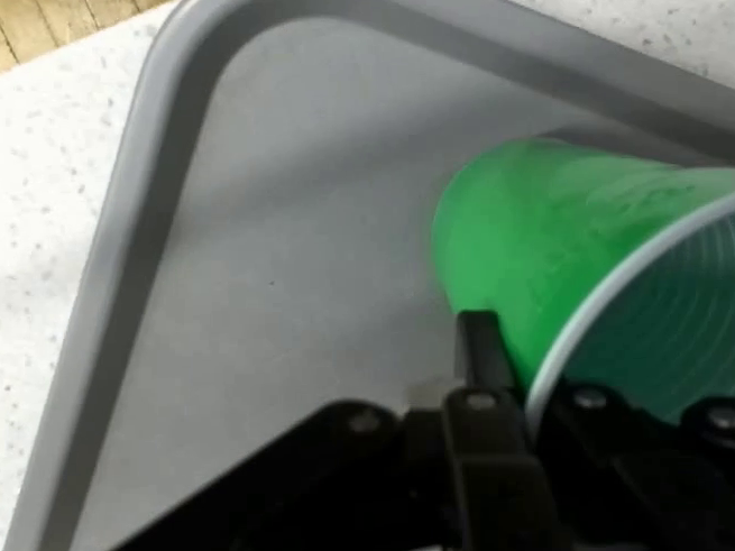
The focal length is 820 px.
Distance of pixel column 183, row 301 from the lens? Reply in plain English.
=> Seen from the camera, pixel column 183, row 301 lies at a depth of 10.7 inches.
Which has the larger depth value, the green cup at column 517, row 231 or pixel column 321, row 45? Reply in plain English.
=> In this photo, of the green cup at column 517, row 231 and pixel column 321, row 45, the more distant one is pixel column 321, row 45.
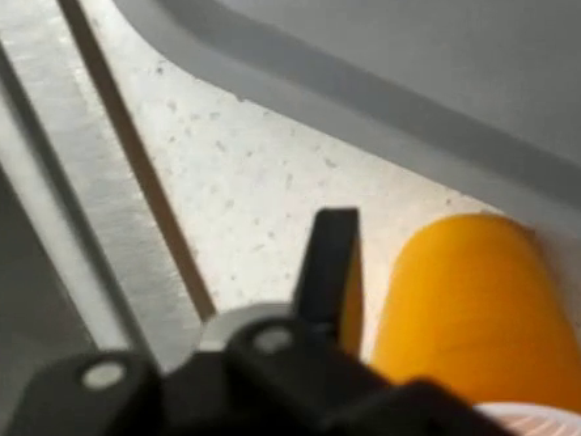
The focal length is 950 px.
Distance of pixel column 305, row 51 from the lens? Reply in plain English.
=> Seen from the camera, pixel column 305, row 51 lies at a depth of 12.0 inches.
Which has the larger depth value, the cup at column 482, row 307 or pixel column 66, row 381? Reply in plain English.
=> In this photo, of the cup at column 482, row 307 and pixel column 66, row 381, the more distant one is the cup at column 482, row 307.
